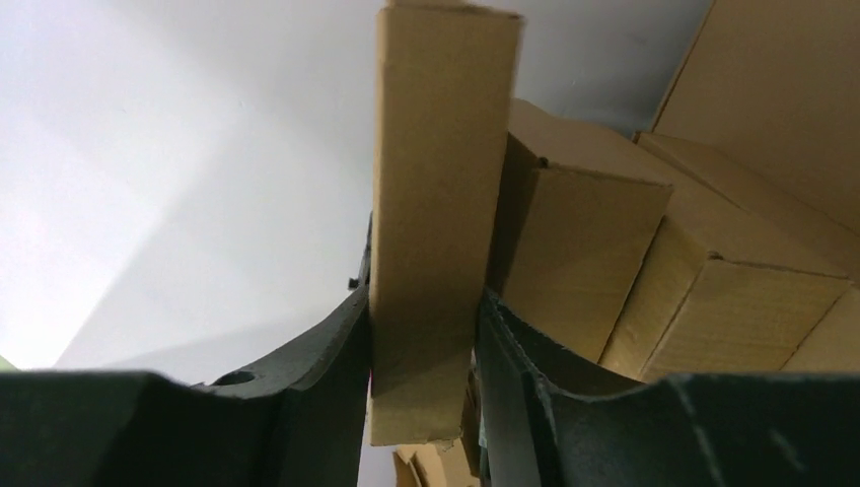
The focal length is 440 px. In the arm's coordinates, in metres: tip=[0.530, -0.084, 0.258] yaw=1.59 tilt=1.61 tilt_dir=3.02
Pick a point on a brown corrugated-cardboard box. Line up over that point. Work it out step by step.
Brown corrugated-cardboard box: pixel (446, 50)
Going straight down, the gripper lands at: (633, 328)
Error right in the picture ≈ 0.080 m (measured parallel to the ground, though from here the point appears left of the landing spot)
Error up in the picture ≈ -0.004 m
Picture right, in the arm's axes = (cos(yaw), sin(yaw)) = (cos(1.59), sin(1.59)) = (-0.019, 1.000)
Picture up, in the arm's axes = (-sin(yaw), cos(yaw)) = (-1.000, -0.019)
Move = error right * picture right + error up * picture up = 0.080 * (-0.019, 1.000) + (-0.004) * (-1.000, -0.019) = (0.002, 0.080) m
New position = tip + move = (0.530, -0.084) + (0.002, 0.080) = (0.532, -0.004) m
Distance to move = sqrt(0.002^2 + 0.080^2) = 0.080 m
Lined up before the move (within 0.02 m)? 0.080 >= 0.02, so no
